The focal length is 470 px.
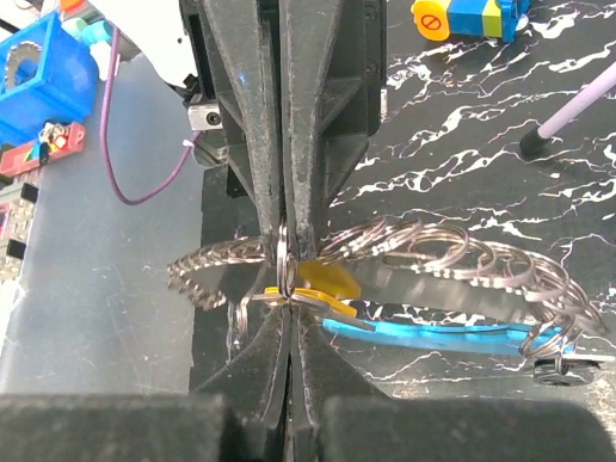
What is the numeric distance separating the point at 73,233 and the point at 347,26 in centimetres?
70.7

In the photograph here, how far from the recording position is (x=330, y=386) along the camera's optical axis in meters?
0.08

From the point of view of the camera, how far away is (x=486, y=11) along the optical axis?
49.4 centimetres

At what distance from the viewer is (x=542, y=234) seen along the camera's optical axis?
430 millimetres

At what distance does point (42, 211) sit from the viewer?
2.638 ft

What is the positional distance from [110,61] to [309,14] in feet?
1.37

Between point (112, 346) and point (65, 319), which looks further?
point (65, 319)

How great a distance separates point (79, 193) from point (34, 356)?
269mm

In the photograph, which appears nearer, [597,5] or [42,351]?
[597,5]

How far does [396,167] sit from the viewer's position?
20.61 inches

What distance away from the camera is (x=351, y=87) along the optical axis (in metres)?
0.17

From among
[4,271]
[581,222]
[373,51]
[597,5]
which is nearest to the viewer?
[373,51]

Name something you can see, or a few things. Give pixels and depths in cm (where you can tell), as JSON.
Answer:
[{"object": "thin silver keyring", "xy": [285, 262]}, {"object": "yellow key", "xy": [328, 281]}, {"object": "purple stand leg", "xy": [602, 82], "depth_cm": 37.0}, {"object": "blue bin", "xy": [34, 78]}]

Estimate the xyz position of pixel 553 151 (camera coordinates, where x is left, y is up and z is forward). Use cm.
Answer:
(-23.5, 7.6, 45.5)

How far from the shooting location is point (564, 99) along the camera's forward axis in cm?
47.0

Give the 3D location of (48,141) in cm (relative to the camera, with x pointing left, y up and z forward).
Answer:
(46.5, 16.0, 83.0)

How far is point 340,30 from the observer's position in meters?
0.16

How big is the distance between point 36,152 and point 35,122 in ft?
0.18
